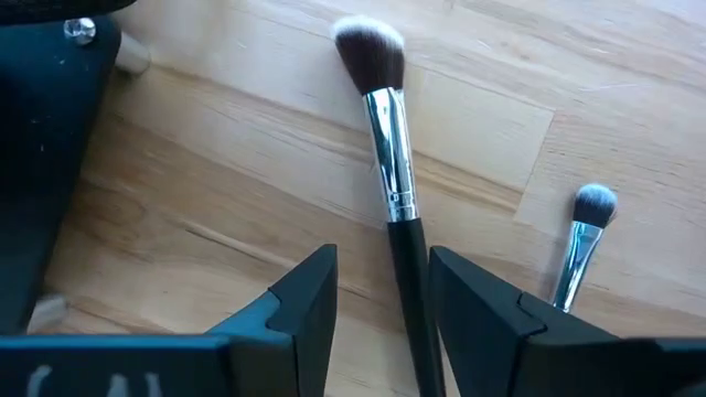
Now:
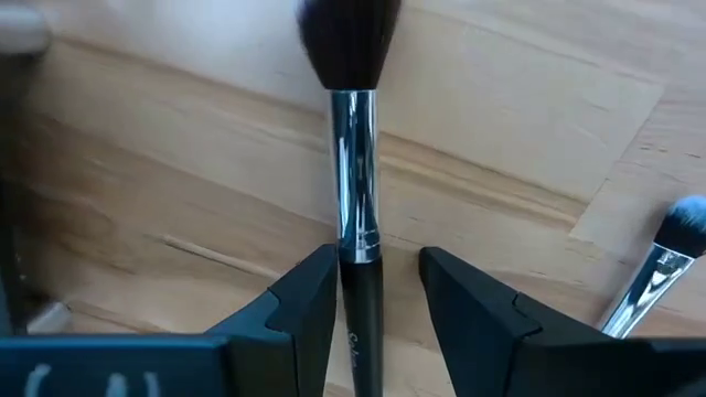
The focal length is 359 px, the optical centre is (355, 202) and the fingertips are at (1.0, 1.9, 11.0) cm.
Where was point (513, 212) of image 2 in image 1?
[471, 200]
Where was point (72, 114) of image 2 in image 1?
[145, 118]
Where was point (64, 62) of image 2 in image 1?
[152, 82]
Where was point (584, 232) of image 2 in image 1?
[523, 216]
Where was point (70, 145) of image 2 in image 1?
[132, 140]
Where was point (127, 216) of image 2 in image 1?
[159, 203]
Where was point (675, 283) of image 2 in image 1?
[592, 253]
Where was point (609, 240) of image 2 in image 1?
[541, 223]
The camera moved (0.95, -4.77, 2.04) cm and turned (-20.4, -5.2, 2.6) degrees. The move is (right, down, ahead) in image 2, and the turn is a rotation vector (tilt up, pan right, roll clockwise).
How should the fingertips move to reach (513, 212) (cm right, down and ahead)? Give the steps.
Match in image 1: (471, 200)
Lens distortion: small
Without the rotation = (471, 200) rotated by (20.4, 5.2, -2.6) degrees = (515, 57)
Parallax in y = 57 - 212 = -155 px
Pixels from centre = 57 - 202 = -145 px
Depth = (focal length · move down - pixels from centre · move ahead) / parallax = (359 · (-4.77) - (-145) · 2.04) / (-155) = (-1712.43 - (-295.8)) / (-155) = -1416.63 / (-155) = 9.1 cm
Right of the camera = (x - centre x) · depth / focal length = (513 - 355) · 9.1 / 359 = 4.0 cm
Down from the camera = (y - centre y) · depth / focal length = (212 - 202) · 9.1 / 359 = 0.3 cm
Offset = (right, down, depth) - fingertips = (4.0, 0.3, 9.1) - (1.0, 1.9, 11.0) = (3.0, -1.6, -1.9) cm
If I closed now, would that point be between the fingertips? no
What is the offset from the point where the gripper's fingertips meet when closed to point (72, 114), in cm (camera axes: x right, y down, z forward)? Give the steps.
Match in image 1: (145, 118)
Lens distortion: small
Without the rotation = (145, 118) rotated by (20.4, 5.2, -2.6) degrees = (151, -16)
Parallax in y = -16 - 114 = -130 px
Pixels from centre = -16 - 202 = -218 px
Depth = (focal length · move down - pixels from centre · move ahead) / parallax = (359 · (-4.77) - (-218) · 2.04) / (-130) = (-1712.43 - (-444.72)) / (-130) = -1267.71 / (-130) = 9.8 cm
Right of the camera ≈ -7.9 cm
Down from the camera ≈ -2.4 cm
Offset = (right, down, depth) - fingertips = (-7.9, -2.4, 9.8) - (1.0, 1.9, 11.0) = (-8.9, -4.3, -1.2) cm
If I closed now, would that point be between the fingertips? no
